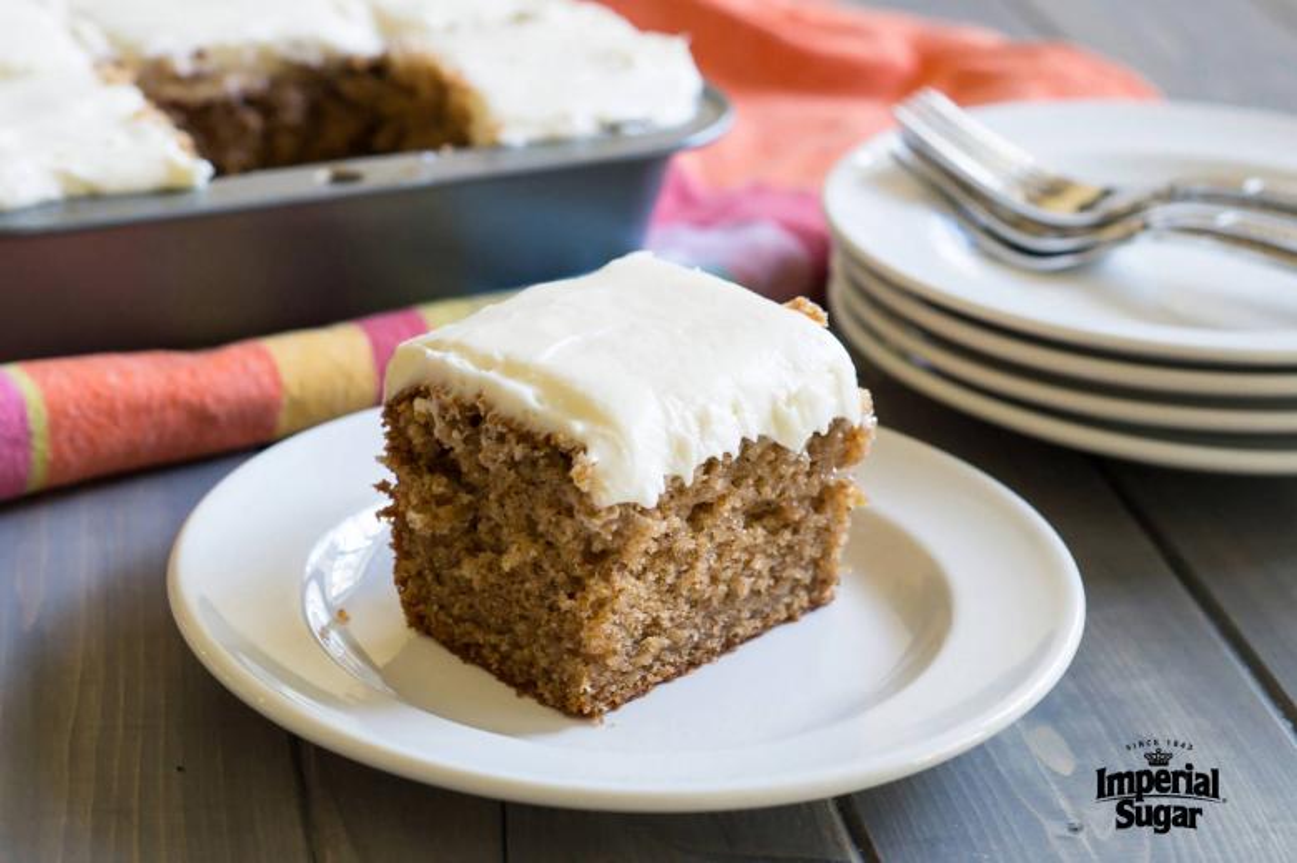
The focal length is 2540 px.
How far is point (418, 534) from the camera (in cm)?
47.0
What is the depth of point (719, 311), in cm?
46.4
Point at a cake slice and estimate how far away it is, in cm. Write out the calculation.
Location: (619, 479)
Edge pixels: (396, 556), (865, 393)
Span in the image = sqrt((865 - 396)^2 + (556 - 393)^2) = 497 px
Real span: about 8.9 cm
Distance from the camera = focal length * real span / span in the image = 2540 * 8.9 / 497 = 45.5 cm
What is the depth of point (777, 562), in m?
0.48
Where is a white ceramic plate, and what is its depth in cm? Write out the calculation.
Location: (687, 737)
Edge pixels: (182, 631), (1066, 657)
Span in the image = sqrt((1066 - 182)^2 + (657 - 631)^2) = 884 px
Real span: about 15.9 cm
Distance from the camera = focal length * real span / span in the image = 2540 * 15.9 / 884 = 45.7 cm
